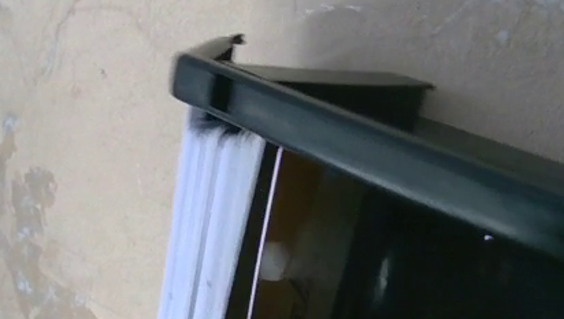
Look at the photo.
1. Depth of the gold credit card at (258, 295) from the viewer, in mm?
132 millimeters
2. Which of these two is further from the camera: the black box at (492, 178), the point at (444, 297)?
the point at (444, 297)
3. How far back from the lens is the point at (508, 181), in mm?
84 millimeters
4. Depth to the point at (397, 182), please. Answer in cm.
9.5 centimeters
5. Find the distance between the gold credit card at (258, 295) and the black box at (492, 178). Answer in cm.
6.4 centimeters
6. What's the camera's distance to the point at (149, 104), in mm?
266 millimeters
